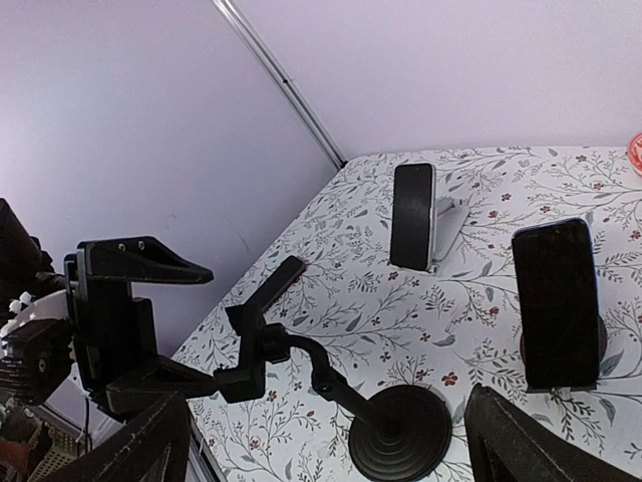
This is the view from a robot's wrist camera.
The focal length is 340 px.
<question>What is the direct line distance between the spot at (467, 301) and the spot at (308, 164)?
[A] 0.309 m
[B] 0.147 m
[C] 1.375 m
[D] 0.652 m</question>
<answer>[D] 0.652 m</answer>
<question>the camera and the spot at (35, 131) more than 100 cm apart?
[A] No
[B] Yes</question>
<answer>[A] No</answer>
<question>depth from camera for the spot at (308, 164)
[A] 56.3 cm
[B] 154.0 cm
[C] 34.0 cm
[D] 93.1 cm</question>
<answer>[D] 93.1 cm</answer>
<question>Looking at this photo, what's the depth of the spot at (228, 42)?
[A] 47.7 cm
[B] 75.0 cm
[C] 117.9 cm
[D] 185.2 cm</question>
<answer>[B] 75.0 cm</answer>
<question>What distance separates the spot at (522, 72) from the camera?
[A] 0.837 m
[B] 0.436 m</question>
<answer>[B] 0.436 m</answer>
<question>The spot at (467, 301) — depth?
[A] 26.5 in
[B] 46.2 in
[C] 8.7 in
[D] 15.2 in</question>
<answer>[D] 15.2 in</answer>
